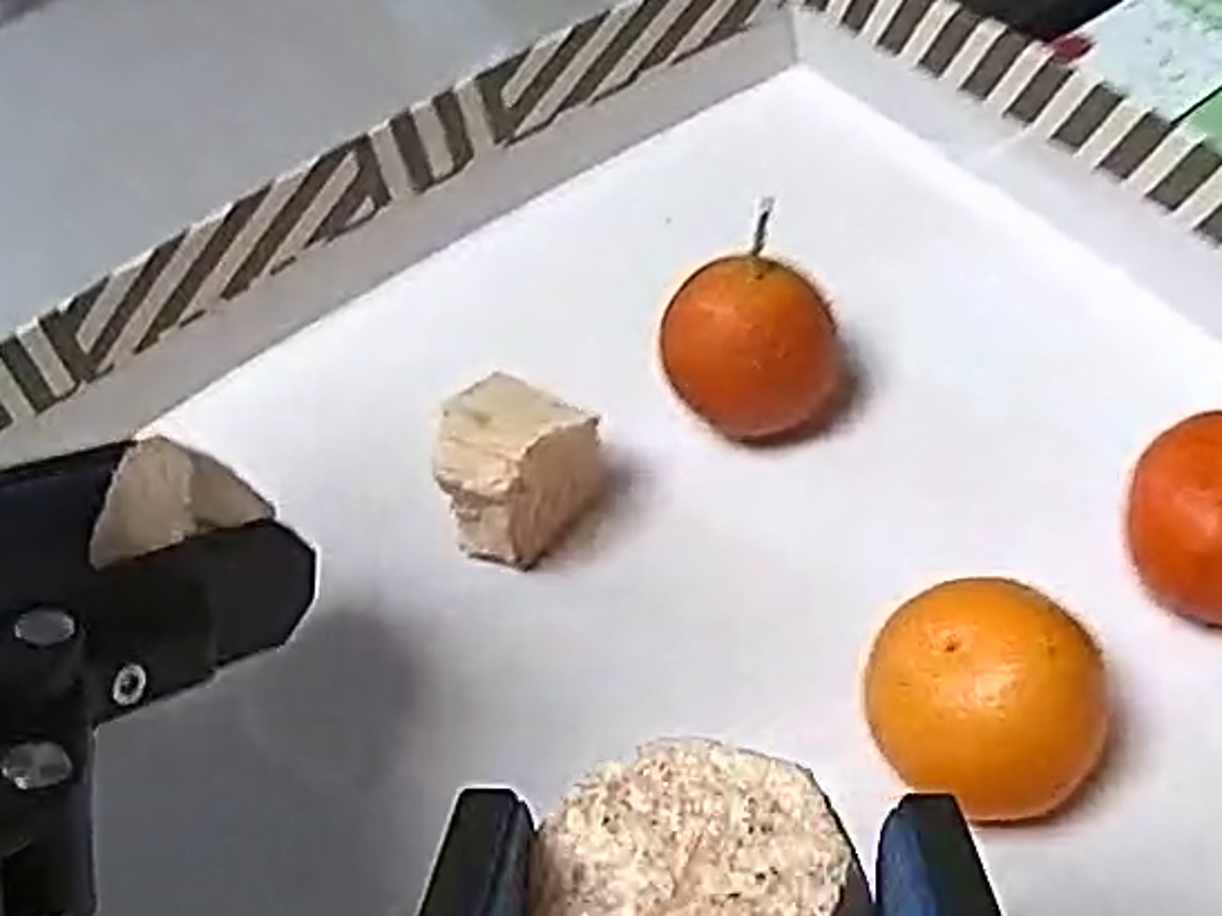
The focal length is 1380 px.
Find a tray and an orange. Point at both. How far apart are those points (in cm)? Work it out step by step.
Tray: at (1035, 258), depth ≈ 26.3 cm
Orange: at (986, 680), depth ≈ 17.4 cm
Difference in the image plane ≈ 7.7 cm
Depth difference = 26.3 - 17.4 = 8.9 cm
Total distance = √(difference in the image plane² + depth difference²) = √(7.7² + 8.9²) = 11.8 cm
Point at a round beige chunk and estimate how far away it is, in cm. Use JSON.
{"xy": [700, 892], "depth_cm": 11.2}
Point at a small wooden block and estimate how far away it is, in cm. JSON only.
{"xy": [514, 459], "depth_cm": 21.3}
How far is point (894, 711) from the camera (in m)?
0.182
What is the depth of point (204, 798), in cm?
21.4
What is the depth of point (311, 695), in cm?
22.4
